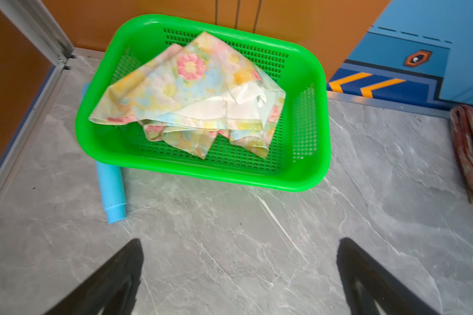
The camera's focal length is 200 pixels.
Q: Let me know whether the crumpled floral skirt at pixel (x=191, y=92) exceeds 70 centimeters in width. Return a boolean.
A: false
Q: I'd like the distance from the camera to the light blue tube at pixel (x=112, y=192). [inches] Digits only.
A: 12.3
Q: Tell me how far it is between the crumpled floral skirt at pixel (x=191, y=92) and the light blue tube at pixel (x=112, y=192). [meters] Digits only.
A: 0.195
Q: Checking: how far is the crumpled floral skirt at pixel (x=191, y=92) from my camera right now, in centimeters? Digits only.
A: 35.9
